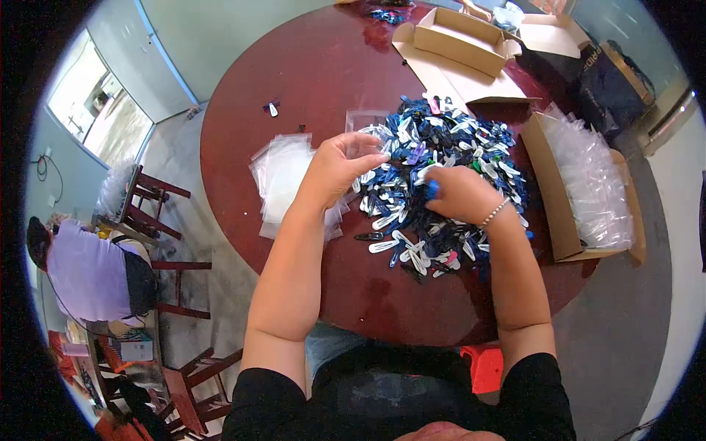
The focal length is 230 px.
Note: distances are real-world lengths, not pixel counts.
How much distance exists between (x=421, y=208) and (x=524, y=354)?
28.4 centimetres

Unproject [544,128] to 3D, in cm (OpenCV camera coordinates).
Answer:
(35.8, -19.3, 34.1)

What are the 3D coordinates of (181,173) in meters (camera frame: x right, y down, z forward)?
(-1.633, -0.410, 1.393)

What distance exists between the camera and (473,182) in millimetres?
279

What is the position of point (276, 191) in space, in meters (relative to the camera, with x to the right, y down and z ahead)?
(-0.166, -0.051, 0.368)

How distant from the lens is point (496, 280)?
0.924 feet

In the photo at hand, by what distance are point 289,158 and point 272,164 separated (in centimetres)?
3.4

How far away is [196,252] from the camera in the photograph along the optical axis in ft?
3.756

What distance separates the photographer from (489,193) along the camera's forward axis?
10.76 inches

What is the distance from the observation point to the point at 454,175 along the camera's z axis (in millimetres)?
289

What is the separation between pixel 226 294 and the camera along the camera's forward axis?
1.049 meters

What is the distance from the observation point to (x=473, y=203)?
275mm

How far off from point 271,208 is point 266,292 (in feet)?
0.503

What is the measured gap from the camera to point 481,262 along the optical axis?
34.6cm

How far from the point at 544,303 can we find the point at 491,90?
1.798ft

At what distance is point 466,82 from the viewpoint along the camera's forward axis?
50.2 centimetres
